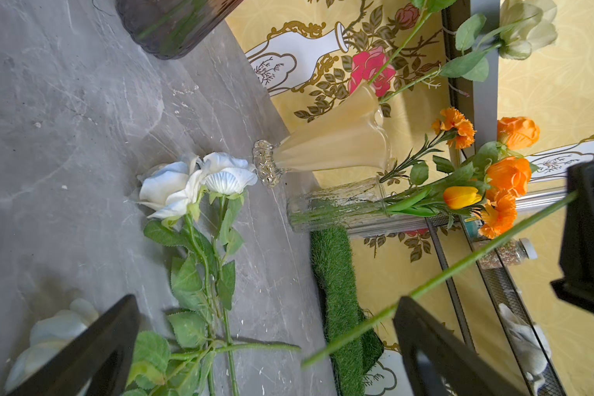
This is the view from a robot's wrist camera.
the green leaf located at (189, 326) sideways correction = 74 mm left
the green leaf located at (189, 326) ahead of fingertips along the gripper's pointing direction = 102 mm
